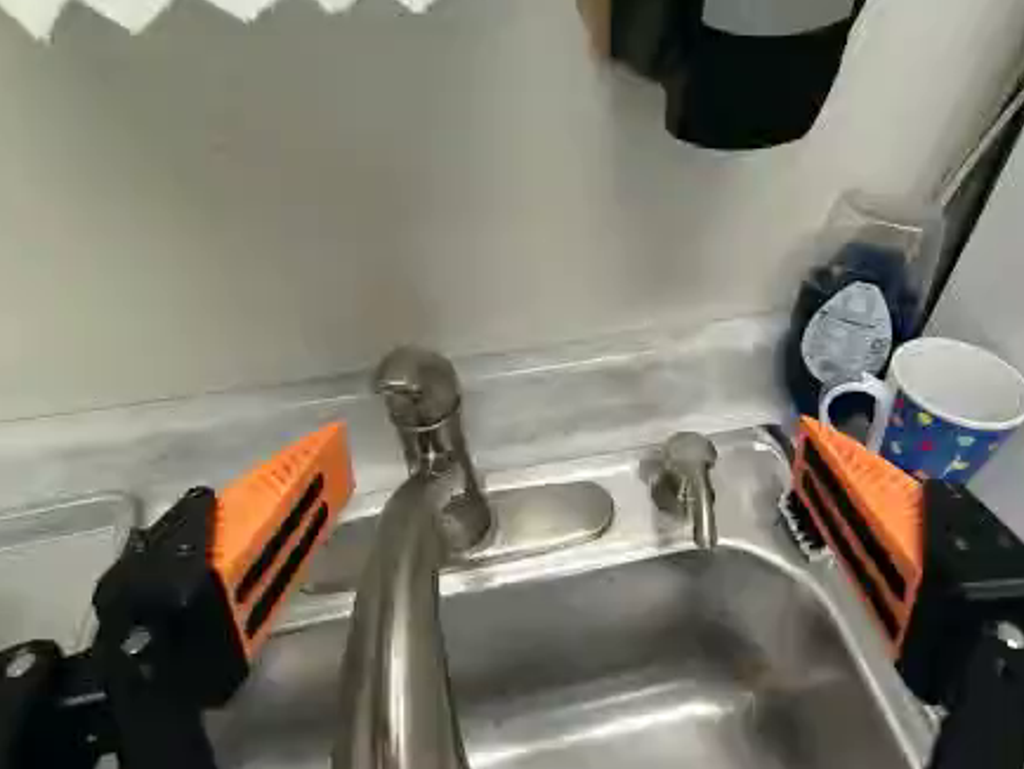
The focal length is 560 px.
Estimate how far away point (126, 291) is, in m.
0.386
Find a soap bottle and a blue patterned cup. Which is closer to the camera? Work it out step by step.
Soap bottle: at (857, 314), depth: about 43.3 cm
Blue patterned cup: at (952, 399), depth: about 39.2 cm
Compare the depths: 39.2 < 43.3
Closer: blue patterned cup
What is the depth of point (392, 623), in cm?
22.1
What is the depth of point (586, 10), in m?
0.339
